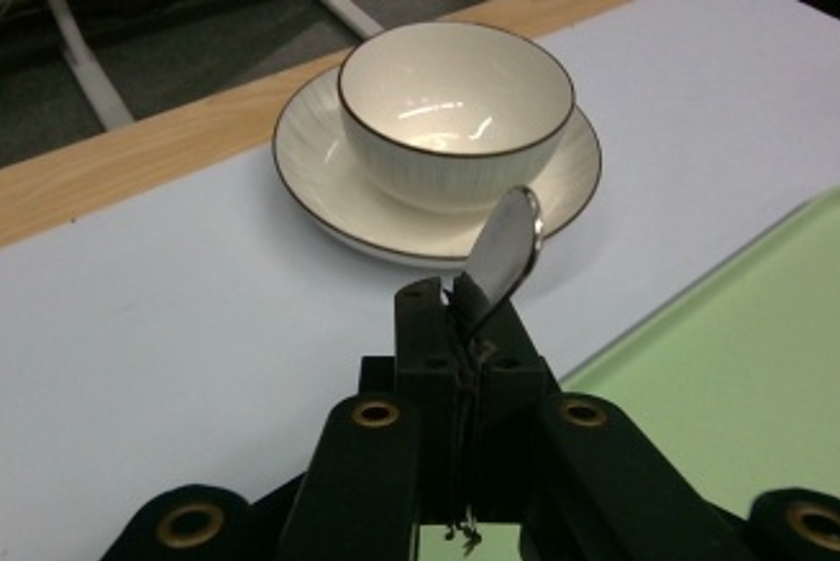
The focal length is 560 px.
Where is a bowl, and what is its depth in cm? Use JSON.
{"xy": [457, 96], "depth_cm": 31.6}
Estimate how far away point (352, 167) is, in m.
0.328
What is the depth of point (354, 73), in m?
0.282
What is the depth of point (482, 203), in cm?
27.0
